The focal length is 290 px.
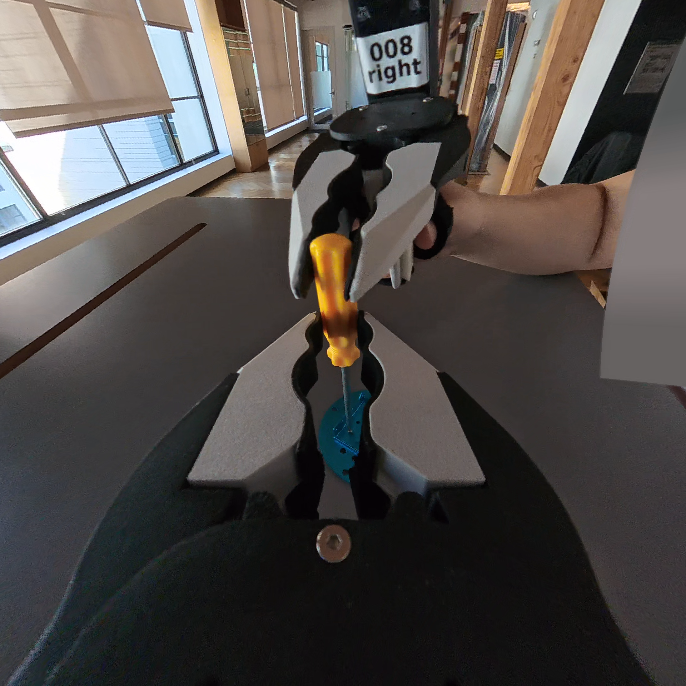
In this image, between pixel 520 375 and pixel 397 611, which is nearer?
pixel 397 611

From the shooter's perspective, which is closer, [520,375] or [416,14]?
[416,14]

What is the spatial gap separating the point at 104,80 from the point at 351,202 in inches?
198.11

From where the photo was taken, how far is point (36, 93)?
8.982 feet

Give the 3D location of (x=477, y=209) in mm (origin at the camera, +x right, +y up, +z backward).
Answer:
(120, 119, -257)

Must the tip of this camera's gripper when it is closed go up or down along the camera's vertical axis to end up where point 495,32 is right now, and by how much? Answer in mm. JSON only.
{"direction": "up", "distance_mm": 3335}

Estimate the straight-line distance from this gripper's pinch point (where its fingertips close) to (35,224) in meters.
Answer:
4.198

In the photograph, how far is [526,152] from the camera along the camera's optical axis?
1985 millimetres

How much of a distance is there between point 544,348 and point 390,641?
0.992 feet

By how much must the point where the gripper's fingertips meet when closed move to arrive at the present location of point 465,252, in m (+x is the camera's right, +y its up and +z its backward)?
(0.125, 0.078, -0.140)

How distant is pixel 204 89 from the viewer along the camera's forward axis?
190.14 inches

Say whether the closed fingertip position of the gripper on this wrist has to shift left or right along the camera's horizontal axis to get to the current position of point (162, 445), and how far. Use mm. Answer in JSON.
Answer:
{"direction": "left", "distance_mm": 45}

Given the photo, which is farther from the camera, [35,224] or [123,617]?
[35,224]

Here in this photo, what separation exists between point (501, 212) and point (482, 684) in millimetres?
317

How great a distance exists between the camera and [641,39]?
3018 mm

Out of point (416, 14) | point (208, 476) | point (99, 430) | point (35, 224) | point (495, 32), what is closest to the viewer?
point (208, 476)

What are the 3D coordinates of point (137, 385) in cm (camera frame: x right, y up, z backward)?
(-18.6, -3.8, -25.9)

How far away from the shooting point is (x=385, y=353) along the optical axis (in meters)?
0.104

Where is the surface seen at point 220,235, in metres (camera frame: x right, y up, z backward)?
(-0.213, 0.188, -0.502)

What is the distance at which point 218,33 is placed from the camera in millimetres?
4304

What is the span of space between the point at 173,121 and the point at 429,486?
20.255 ft

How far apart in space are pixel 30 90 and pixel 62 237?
1344mm

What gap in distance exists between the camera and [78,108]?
3.064m

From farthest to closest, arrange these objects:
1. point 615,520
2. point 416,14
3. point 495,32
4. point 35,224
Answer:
point 495,32 → point 35,224 → point 615,520 → point 416,14

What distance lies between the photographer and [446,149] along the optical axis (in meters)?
0.141

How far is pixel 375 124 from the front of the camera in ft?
0.544

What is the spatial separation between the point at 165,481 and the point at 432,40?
0.235 metres
